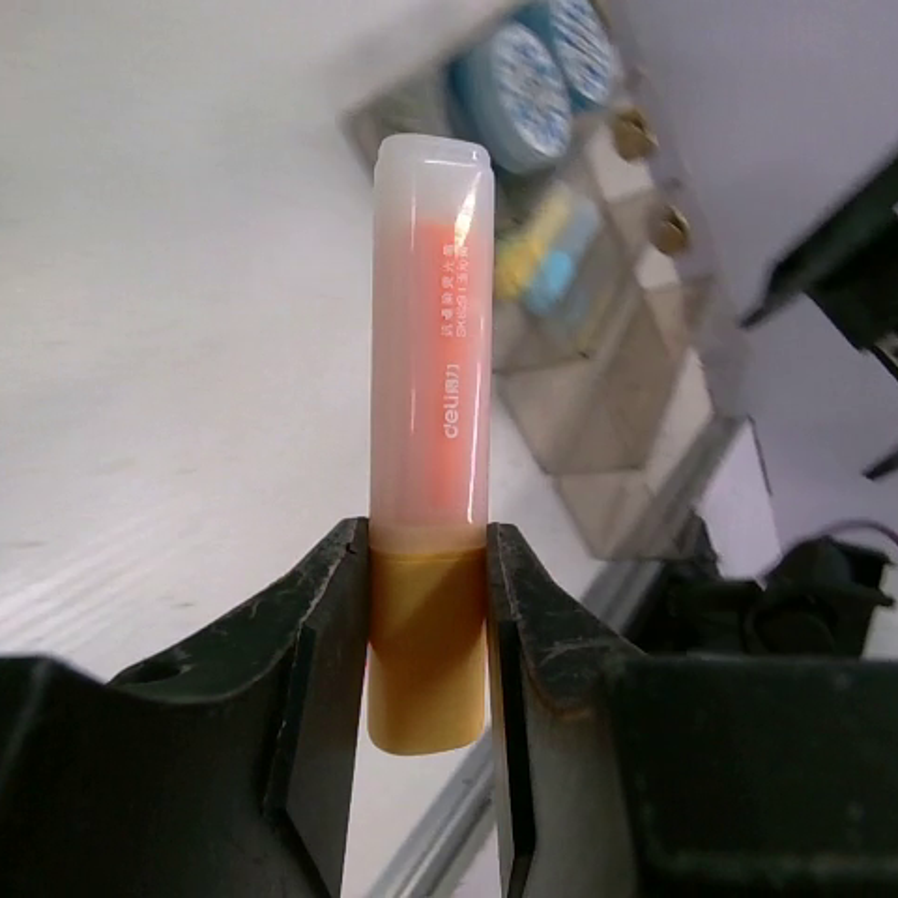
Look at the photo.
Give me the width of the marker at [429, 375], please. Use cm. Approx. 2.2cm.
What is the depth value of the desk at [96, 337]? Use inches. Approx. 9.7in.
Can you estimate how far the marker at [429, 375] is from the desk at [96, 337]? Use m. Approx. 0.170m.
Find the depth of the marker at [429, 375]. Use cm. Approx. 12.7cm.
